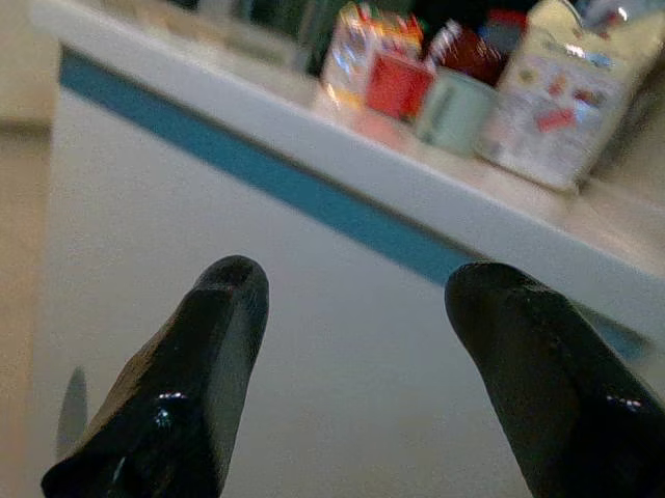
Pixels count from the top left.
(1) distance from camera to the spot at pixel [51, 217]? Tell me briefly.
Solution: Depth: 0.483 m.
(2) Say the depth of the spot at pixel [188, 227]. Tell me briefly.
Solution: Somewhere near 0.397 m.
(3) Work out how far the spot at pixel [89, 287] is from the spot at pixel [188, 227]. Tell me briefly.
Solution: Approximately 0.181 m.
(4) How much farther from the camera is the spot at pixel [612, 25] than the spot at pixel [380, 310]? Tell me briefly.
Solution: 0.218 m behind.
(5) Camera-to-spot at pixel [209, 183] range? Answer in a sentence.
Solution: I'd estimate 0.373 m.
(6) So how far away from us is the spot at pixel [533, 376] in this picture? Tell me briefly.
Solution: Around 0.070 m.
